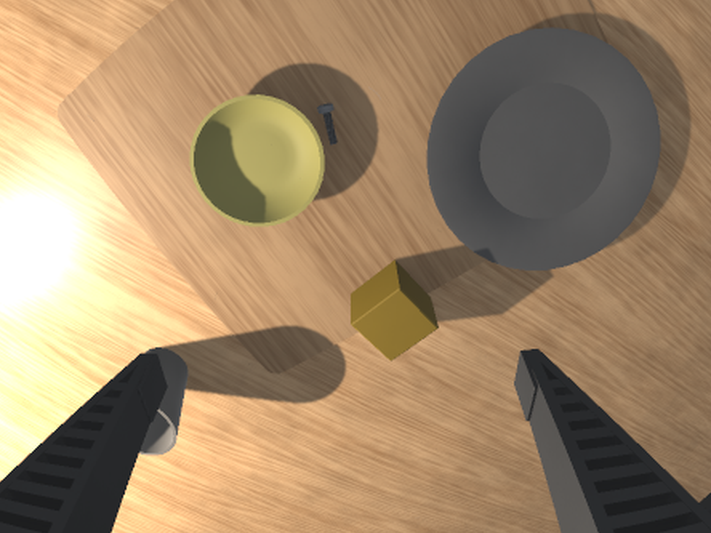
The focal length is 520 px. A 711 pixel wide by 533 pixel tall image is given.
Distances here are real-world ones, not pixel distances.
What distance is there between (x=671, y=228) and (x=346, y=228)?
289 mm

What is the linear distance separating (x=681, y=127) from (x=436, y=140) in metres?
0.21

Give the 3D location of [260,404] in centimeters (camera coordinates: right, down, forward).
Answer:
(-9.3, 13.4, 48.8)

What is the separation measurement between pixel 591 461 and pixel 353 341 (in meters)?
0.36

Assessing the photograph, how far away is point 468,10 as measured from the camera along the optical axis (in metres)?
0.33

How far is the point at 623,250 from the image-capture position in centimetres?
41.4

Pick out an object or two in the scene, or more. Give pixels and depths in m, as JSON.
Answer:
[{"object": "bowl", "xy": [257, 160], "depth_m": 0.373}, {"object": "bolt", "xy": [329, 120], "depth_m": 0.356}, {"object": "plate", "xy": [543, 149], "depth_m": 0.369}, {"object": "block", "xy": [393, 311], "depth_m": 0.382}]

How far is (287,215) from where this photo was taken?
375 millimetres

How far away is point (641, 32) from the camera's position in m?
0.33

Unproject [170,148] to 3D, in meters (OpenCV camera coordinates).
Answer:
(-0.141, -0.089, 0.371)

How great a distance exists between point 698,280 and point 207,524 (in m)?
0.63

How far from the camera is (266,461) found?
0.53 m

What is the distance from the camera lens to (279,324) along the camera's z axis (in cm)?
44.3

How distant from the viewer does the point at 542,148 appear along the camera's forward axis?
0.37 metres

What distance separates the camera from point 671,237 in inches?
16.10
